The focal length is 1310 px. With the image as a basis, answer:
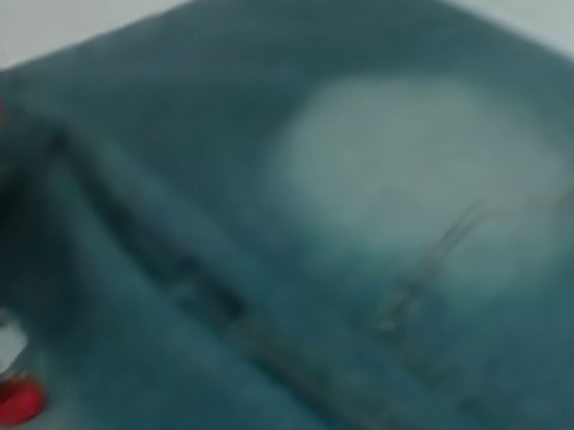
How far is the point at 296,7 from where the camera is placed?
0.62 m

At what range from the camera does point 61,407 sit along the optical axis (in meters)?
0.44

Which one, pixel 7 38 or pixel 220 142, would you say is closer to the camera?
pixel 220 142

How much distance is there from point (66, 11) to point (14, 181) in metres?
0.17

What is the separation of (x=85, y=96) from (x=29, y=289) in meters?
0.12

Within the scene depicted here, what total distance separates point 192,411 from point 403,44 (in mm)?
219

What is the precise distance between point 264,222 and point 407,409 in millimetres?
116

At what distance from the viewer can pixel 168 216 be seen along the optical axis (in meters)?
0.49

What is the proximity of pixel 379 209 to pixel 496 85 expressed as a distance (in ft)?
0.28

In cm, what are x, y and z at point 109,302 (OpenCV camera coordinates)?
(-6.3, 3.1, 47.0)

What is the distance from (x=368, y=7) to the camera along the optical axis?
60.7 cm

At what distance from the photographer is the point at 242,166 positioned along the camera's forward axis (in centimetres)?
51.4

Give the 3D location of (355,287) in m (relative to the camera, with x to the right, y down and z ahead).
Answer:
(0.023, 0.024, 0.441)

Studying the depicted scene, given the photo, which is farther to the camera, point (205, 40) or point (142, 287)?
point (205, 40)

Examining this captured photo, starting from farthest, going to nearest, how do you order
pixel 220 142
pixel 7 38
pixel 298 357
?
pixel 7 38 → pixel 220 142 → pixel 298 357

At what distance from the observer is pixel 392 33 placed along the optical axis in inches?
22.87

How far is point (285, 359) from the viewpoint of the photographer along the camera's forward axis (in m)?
0.42

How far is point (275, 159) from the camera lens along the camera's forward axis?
1.690 ft

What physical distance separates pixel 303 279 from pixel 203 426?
6.7 centimetres

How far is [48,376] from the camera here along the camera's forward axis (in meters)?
0.46

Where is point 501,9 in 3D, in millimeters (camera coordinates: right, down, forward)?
(95, -91, 590)

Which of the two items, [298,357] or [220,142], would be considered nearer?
[298,357]

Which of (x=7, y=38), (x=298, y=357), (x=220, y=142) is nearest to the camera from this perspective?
(x=298, y=357)
